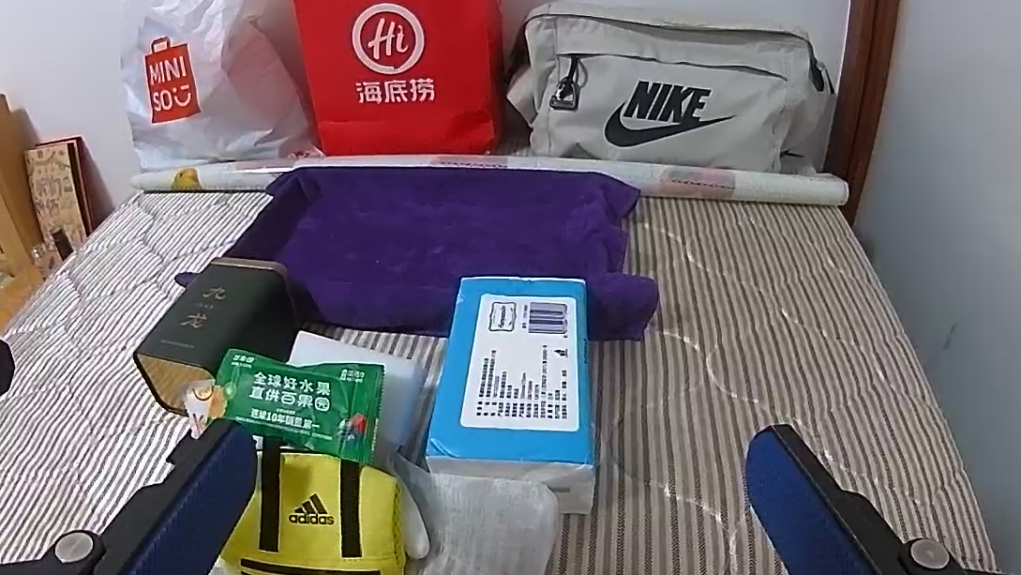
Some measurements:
Input: I'm curious how wide the blue tissue pack is.
Output: Roughly 8.7 cm.
